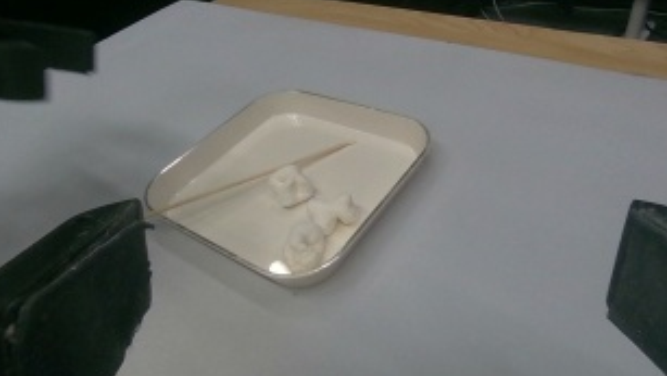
How wide is the marshmallow located at x=294, y=190, for grasping purposes, in cm? Tell me briefly.
Answer:
Somewhere near 2.4 centimeters.
Could you estimate how far the shallow white tray located at x=290, y=124 is from the camera, in cm? Answer in a sentence.
Answer:
The camera is 36.7 centimeters from the shallow white tray located at x=290, y=124.
